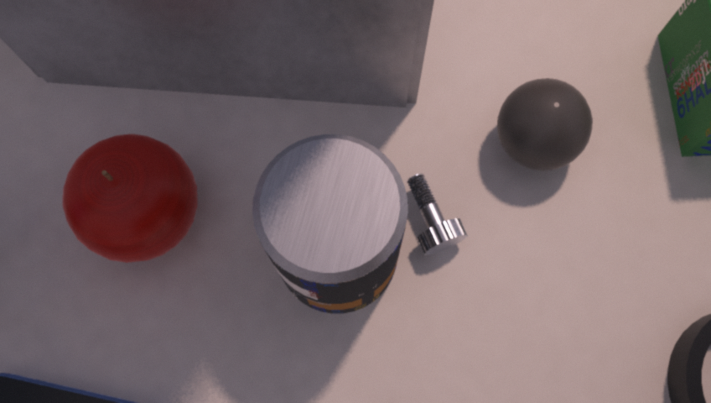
How much distance lies between the bolt seen at (434,219) and the spot at pixel (378,53), point to point? A rough figure will do.

About 104 mm

depth from camera for the can seen at (332,221)
A rough figure will do.

About 312 mm

Range to the spot at pixel (143,223)? A rough figure will do.

About 365 mm

How far away does the spot at pixel (284,139) sit from the point where this was shot? A rough figure will do.

About 443 mm

Find the distance between the spot at pixel (54,325) and the camera. A rough figure will do.

About 408 mm

